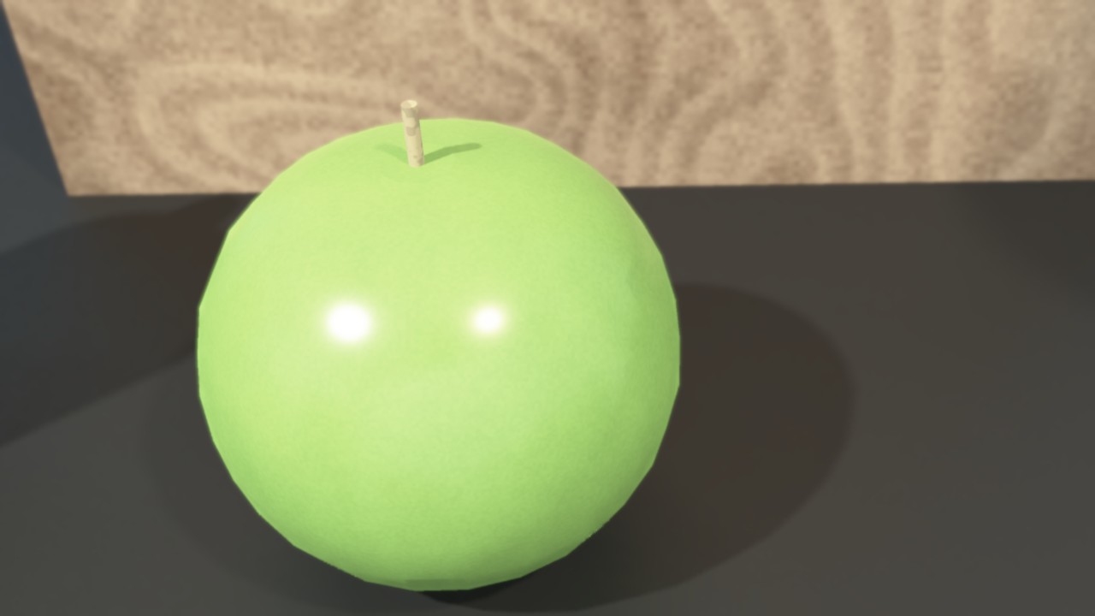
**Would you say the point at (1060, 24) or the point at (64, 541) is farther from the camera?**
the point at (1060, 24)

**What's the z-distance of the point at (517, 414) from the camera? No need to be exact.**
18 centimeters

**How far away does the point at (1059, 365) sit from the point where this was shot? No need to be exact.**
26 centimeters

**Check the photo: how much farther is the point at (996, 46) than the point at (216, 377)? No need to be exact.**
10 centimeters

**From this vantage point, how far off is the point at (760, 90)? No need to be exact.**
30 centimeters

